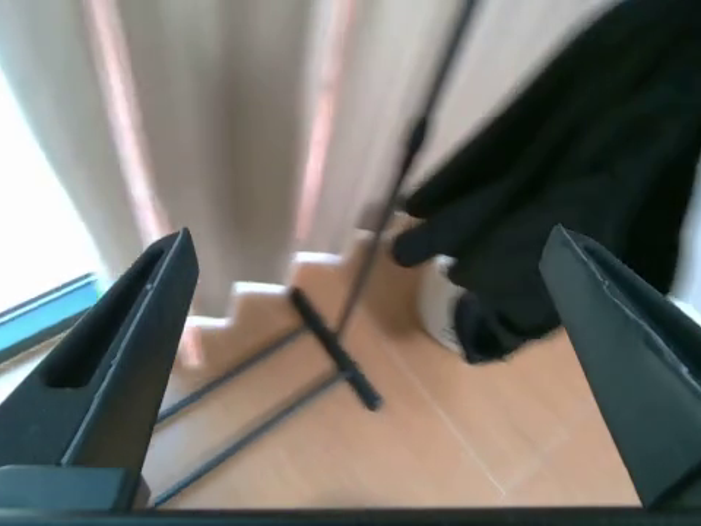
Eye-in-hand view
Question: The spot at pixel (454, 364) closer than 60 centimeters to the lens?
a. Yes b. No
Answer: b.

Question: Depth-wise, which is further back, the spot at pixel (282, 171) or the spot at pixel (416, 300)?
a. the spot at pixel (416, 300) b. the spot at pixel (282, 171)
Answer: a.

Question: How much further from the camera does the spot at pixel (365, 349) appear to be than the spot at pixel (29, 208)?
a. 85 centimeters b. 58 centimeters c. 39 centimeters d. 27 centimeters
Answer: c.

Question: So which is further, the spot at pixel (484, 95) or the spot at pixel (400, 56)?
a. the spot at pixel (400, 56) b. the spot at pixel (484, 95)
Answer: b.

